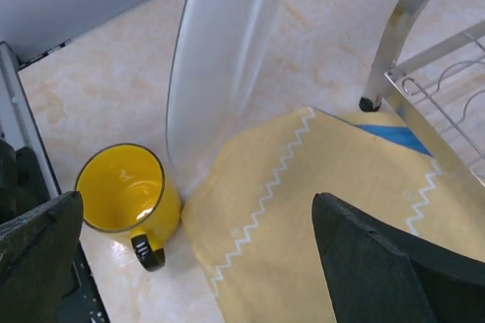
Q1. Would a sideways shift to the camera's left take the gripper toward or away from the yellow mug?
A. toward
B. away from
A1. A

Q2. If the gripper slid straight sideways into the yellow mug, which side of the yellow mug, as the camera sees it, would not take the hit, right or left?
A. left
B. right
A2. A

